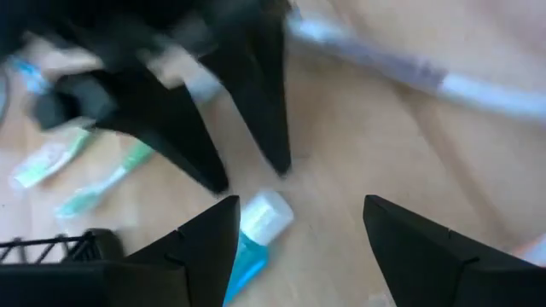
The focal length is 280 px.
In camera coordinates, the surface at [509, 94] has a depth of 11.0 centimeters.
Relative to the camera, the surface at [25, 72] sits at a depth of 33.7 centimeters.
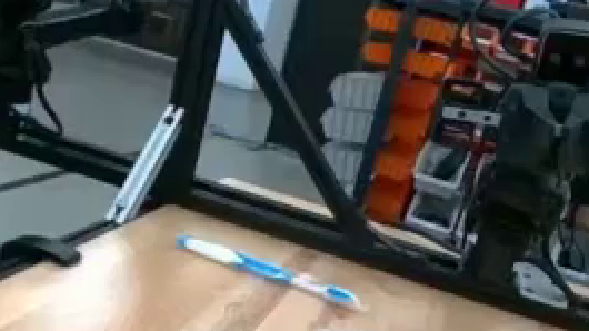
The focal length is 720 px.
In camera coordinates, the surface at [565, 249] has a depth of 231.0 centimeters.
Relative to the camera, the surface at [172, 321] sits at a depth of 52.9 centimeters.
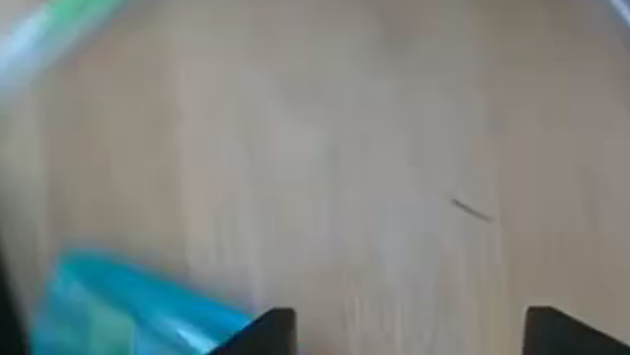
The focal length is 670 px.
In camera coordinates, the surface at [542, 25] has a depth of 18.0 centimeters.
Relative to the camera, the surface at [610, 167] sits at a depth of 17.3 centimeters.
